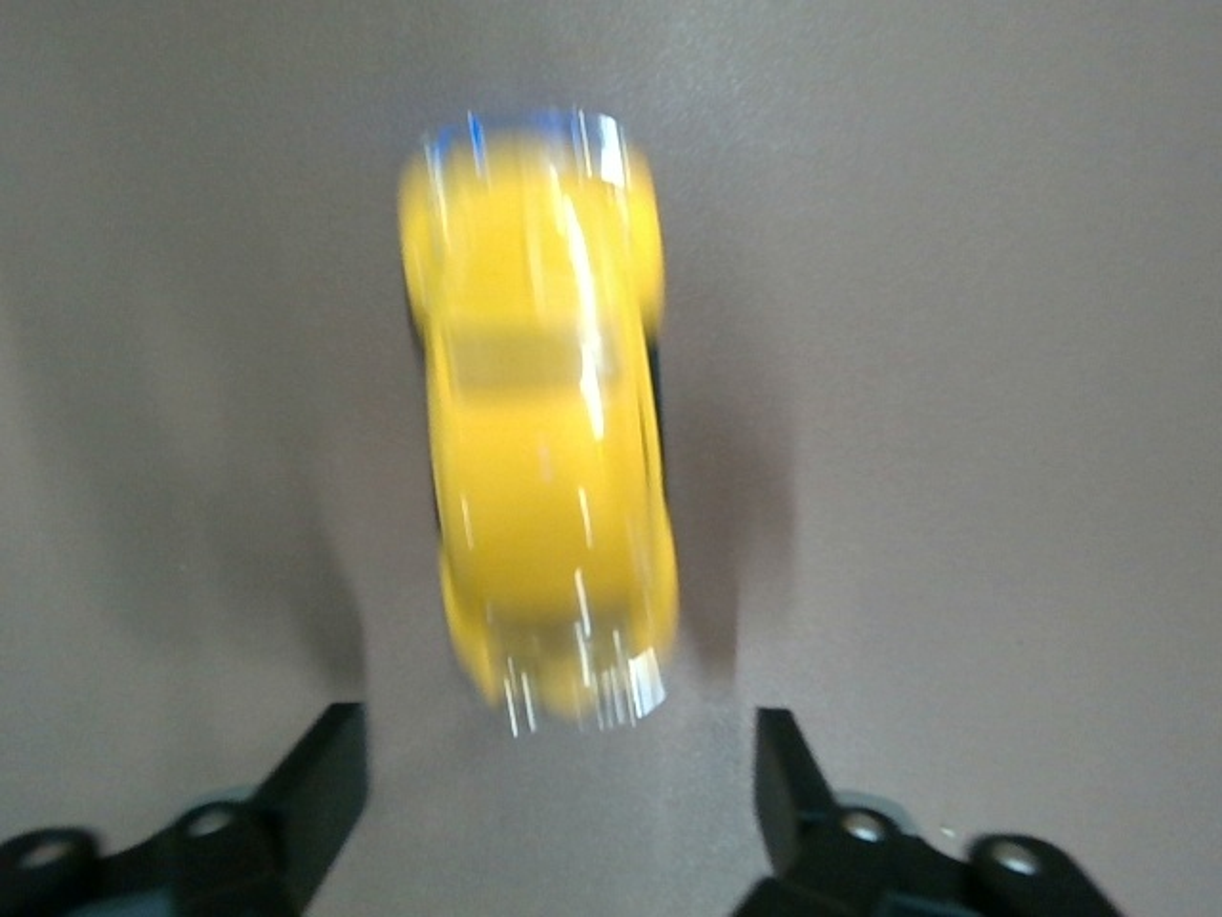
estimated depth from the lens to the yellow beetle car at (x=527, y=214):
4.4 in.
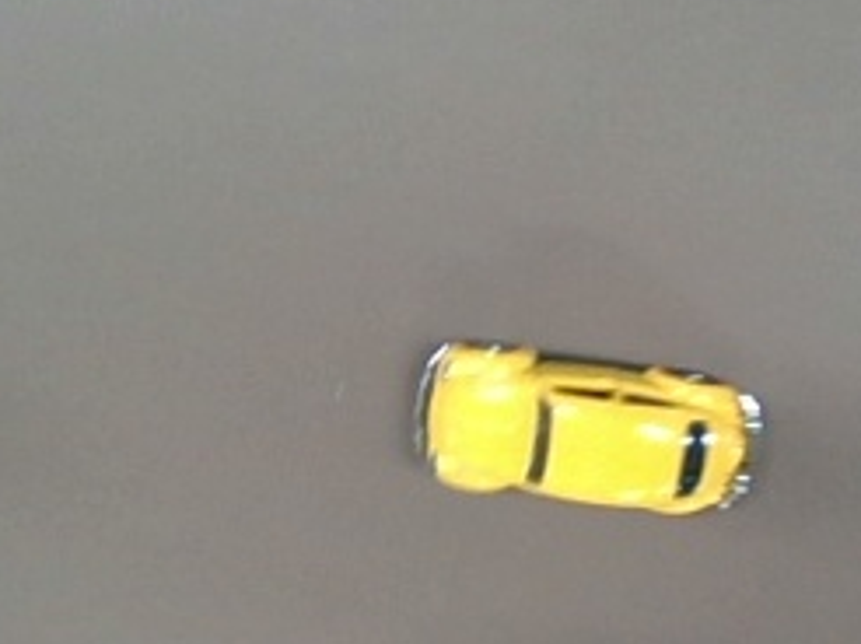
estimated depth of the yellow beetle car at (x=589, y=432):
16.8 in.
